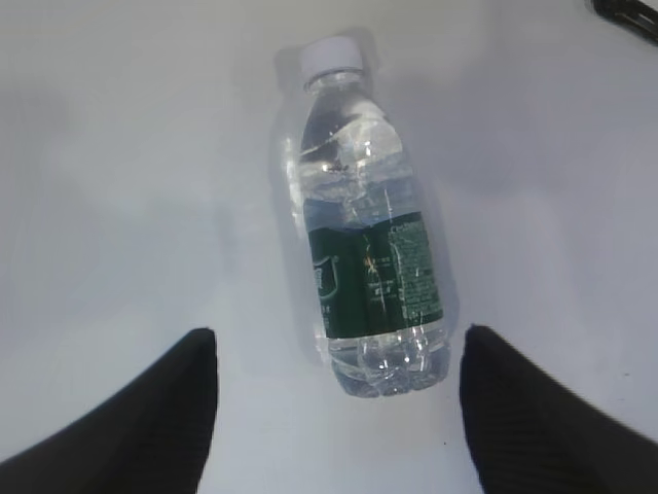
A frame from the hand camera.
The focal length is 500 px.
How far does point (513, 200) lie from the point of view of this shot? I need it in inches. 11.4 inches
How far does point (253, 252) lie from the point of view of this shot? I need it in inches. 11.5 inches
How far does point (402, 25) lie from the point of view of this shot? I need it in inches. 11.7 inches
